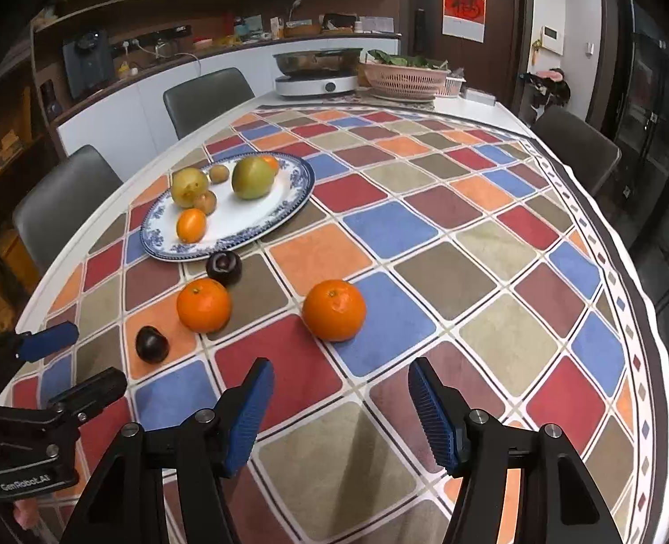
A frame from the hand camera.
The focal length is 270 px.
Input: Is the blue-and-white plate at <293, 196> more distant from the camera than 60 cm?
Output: no
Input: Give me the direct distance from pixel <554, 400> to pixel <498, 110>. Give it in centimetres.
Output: 91.0
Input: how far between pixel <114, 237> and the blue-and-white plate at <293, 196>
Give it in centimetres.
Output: 26.3
